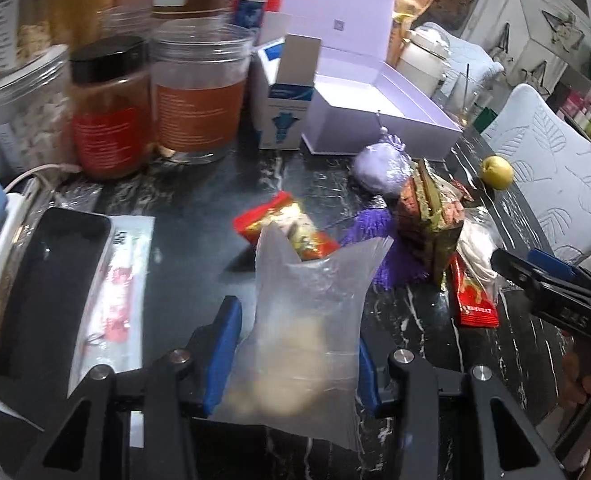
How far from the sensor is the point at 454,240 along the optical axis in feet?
0.630

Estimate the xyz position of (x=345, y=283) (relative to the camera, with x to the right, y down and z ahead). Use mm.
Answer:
(20, 17, 108)

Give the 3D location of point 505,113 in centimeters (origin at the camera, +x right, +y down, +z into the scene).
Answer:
(52.8, -30.9, 48.3)

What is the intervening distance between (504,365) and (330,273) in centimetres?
22.5

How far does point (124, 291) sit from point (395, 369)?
15.5 centimetres

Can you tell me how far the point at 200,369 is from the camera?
0.074 m

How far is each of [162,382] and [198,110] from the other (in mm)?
185

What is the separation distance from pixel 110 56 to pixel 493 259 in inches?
11.97

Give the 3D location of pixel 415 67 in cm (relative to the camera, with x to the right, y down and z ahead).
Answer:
(22.6, -31.7, 40.4)

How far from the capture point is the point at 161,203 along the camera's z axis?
0.192 metres

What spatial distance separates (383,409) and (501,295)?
0.850ft

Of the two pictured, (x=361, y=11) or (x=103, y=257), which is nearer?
(x=103, y=257)

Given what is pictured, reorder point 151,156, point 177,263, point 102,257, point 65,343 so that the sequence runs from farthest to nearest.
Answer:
point 151,156 > point 177,263 > point 102,257 > point 65,343

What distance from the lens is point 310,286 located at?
112 millimetres

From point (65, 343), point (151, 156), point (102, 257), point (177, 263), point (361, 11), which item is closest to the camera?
point (65, 343)

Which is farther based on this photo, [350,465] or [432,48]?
[432,48]

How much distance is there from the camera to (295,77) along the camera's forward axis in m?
0.198

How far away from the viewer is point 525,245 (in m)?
0.308

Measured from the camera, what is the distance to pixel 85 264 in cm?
12.9

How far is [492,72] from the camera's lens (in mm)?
491

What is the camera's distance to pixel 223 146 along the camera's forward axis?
225 mm

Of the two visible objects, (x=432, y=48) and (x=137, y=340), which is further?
(x=432, y=48)

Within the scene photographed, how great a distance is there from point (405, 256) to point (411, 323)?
2.26 inches
